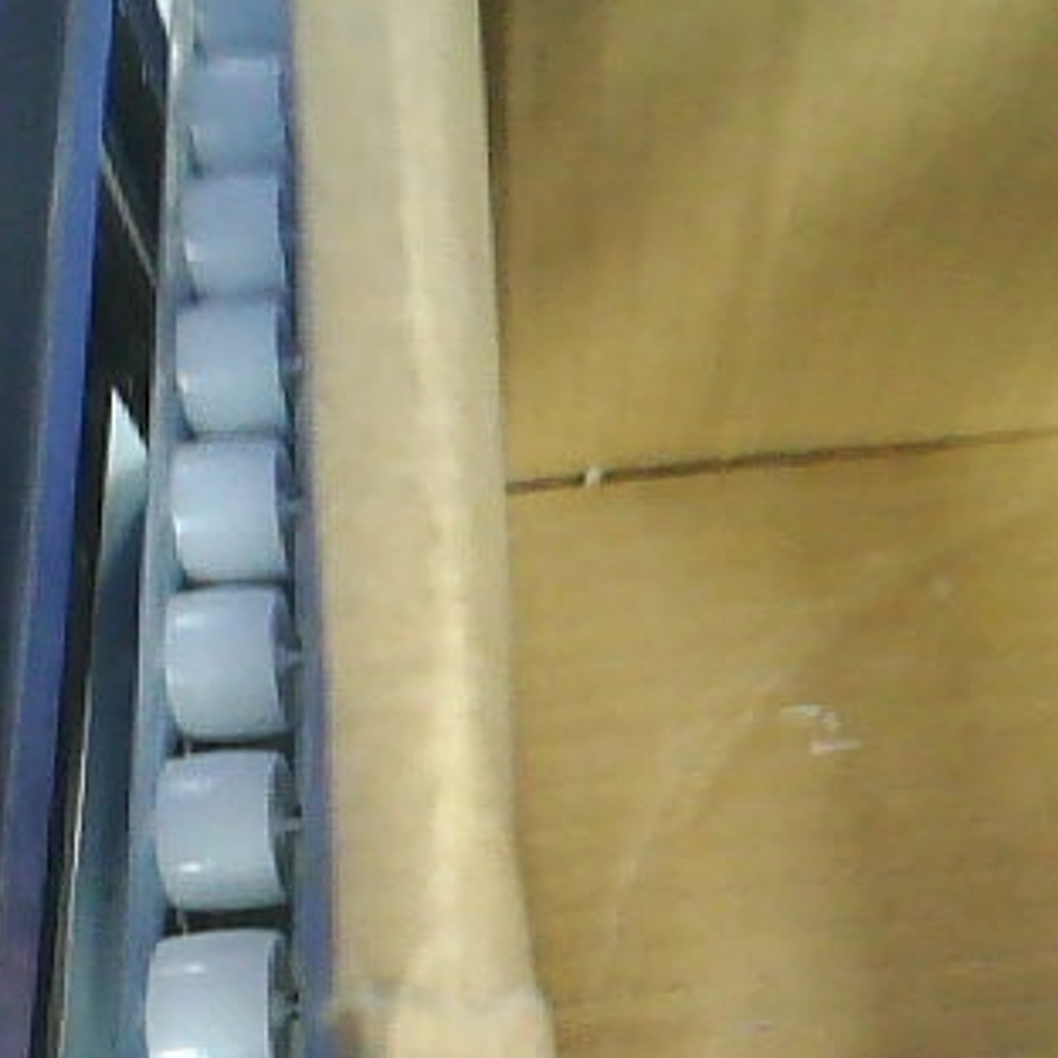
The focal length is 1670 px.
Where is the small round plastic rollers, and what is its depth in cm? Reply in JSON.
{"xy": [218, 842], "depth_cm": 30.2}
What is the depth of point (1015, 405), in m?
0.32
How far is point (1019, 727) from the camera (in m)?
0.31
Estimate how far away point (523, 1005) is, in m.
0.10
